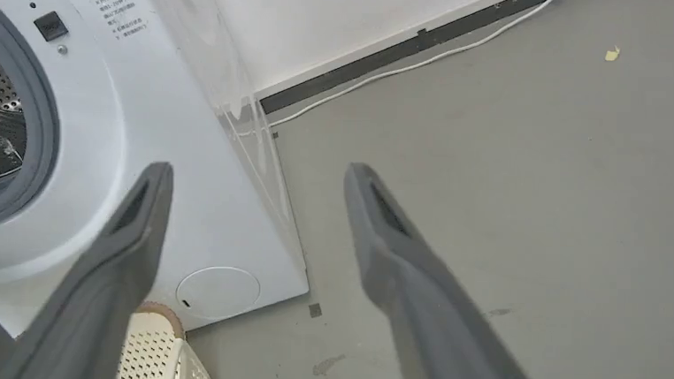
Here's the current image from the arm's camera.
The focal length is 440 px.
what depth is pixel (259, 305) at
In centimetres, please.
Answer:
61.8
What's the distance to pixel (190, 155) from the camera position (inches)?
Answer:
16.9
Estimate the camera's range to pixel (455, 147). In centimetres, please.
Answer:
79.6
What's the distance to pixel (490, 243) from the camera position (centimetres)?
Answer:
65.1
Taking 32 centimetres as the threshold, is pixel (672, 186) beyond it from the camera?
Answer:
yes
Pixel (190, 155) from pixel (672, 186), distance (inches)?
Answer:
24.2
